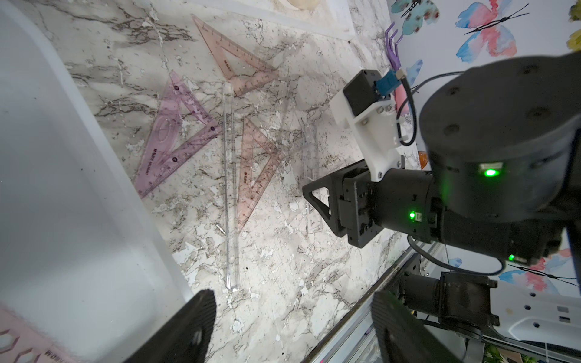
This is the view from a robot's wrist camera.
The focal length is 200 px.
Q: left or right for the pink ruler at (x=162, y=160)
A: left
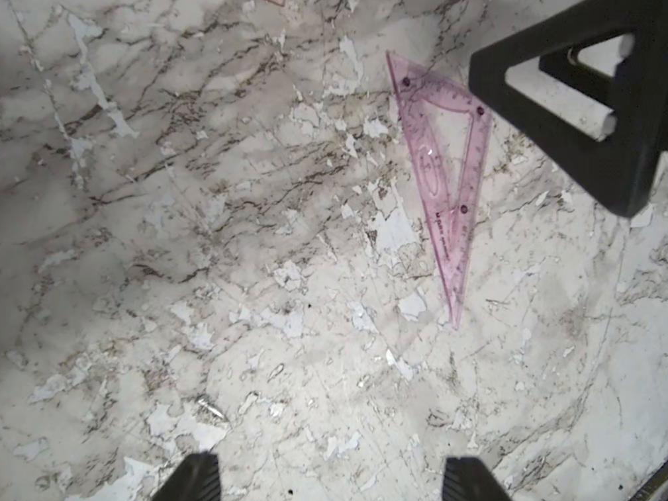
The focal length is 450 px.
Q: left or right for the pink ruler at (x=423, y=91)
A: right
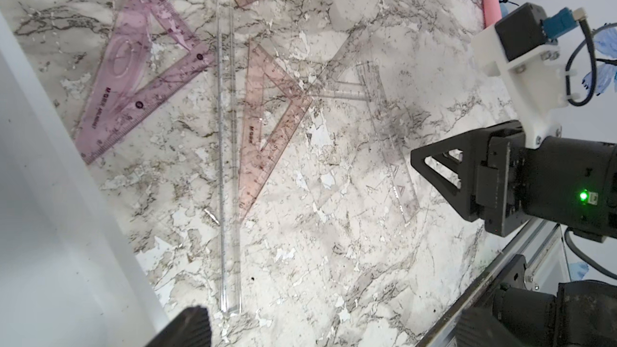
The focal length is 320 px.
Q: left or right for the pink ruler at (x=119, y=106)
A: left
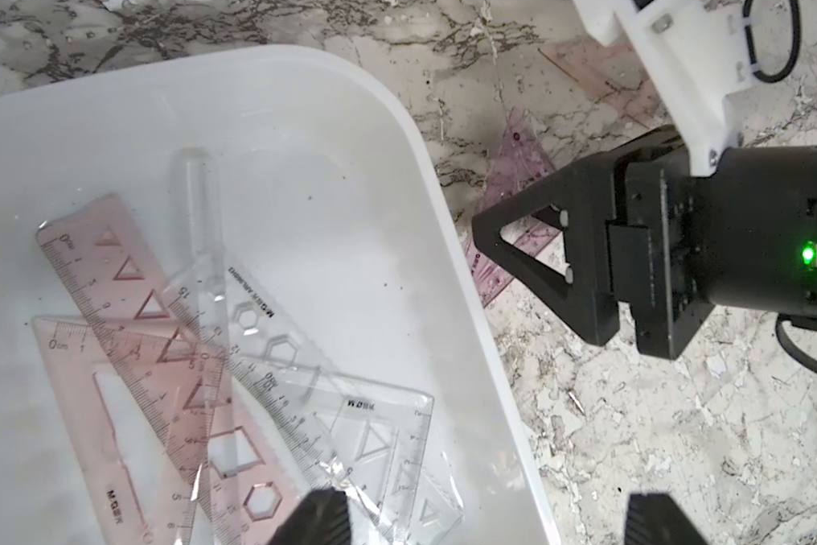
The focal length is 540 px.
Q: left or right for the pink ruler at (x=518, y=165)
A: right
